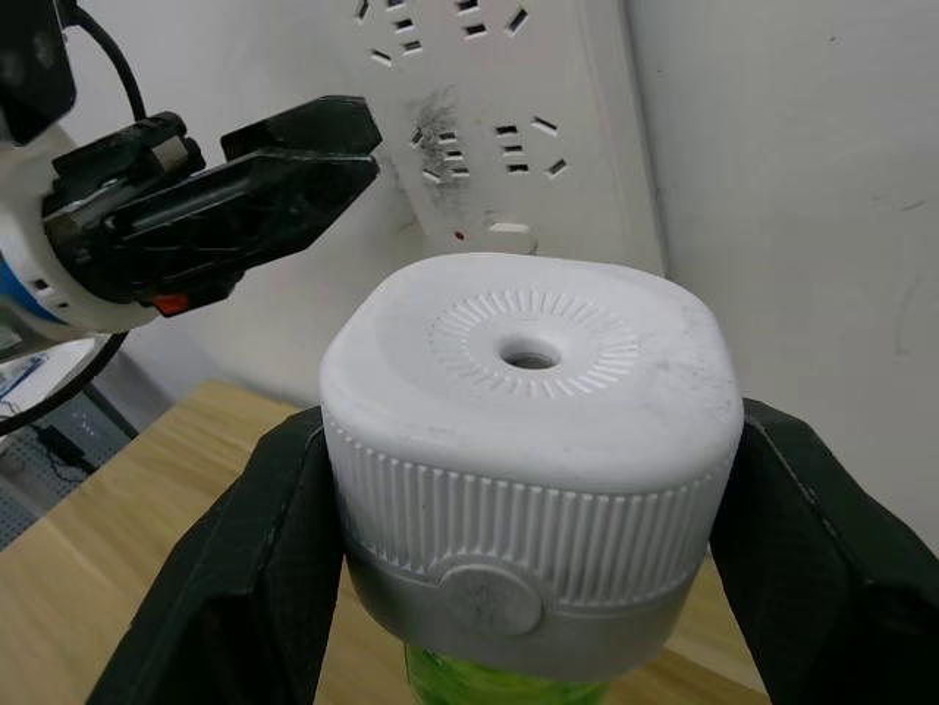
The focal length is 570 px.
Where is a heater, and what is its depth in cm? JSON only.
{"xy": [528, 426], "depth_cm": 6.5}
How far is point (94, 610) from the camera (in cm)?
45.1
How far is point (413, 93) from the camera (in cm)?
16.4
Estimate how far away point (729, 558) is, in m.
0.082
